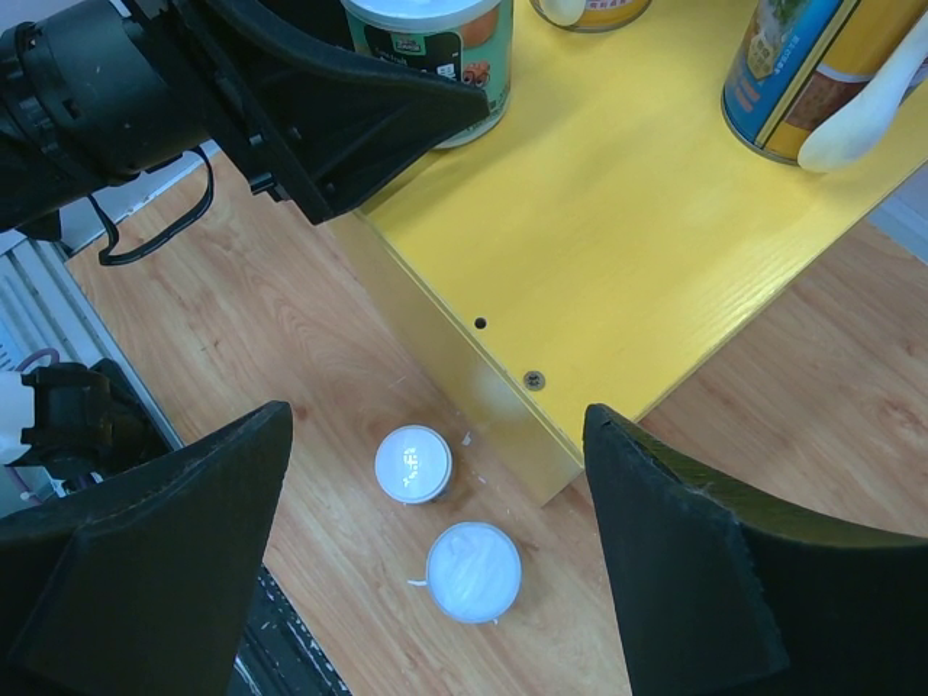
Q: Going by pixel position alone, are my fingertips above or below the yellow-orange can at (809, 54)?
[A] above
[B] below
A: B
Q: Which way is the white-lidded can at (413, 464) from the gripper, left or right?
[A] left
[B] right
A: A
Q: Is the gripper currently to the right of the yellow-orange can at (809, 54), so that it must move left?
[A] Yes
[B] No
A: B
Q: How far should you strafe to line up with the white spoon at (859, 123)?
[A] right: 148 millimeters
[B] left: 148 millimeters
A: A
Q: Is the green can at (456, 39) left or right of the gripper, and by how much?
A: Right: 5 millimeters.
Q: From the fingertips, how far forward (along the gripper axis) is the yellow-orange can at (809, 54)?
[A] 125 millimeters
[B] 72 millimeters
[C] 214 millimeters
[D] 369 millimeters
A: A
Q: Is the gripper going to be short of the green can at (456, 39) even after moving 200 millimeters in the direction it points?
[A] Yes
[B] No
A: B
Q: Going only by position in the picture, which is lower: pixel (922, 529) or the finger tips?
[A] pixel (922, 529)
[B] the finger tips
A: A
